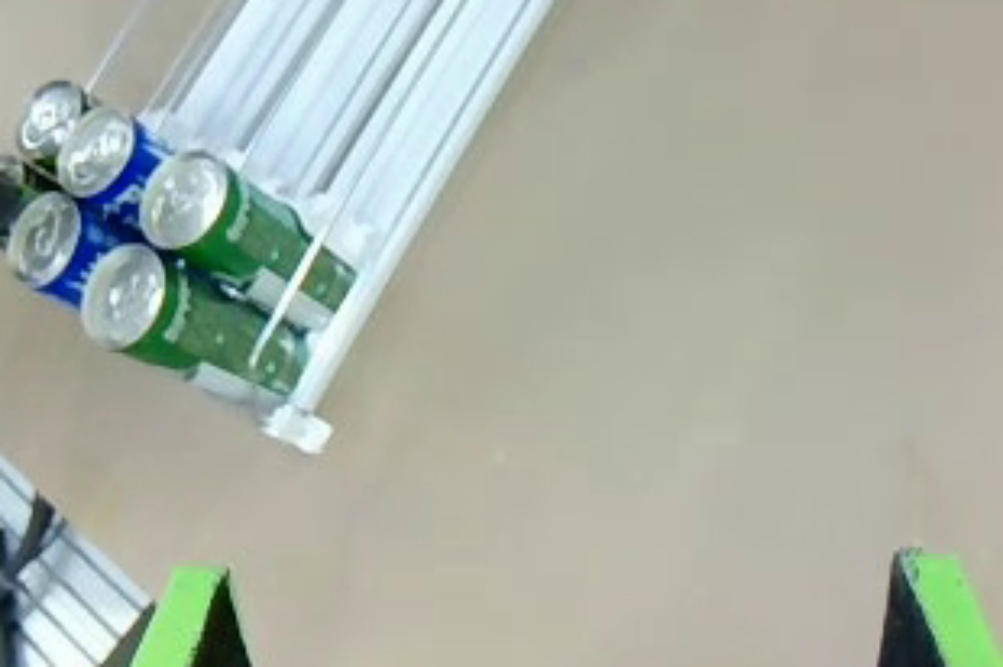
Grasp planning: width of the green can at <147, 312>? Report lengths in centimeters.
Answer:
4 cm
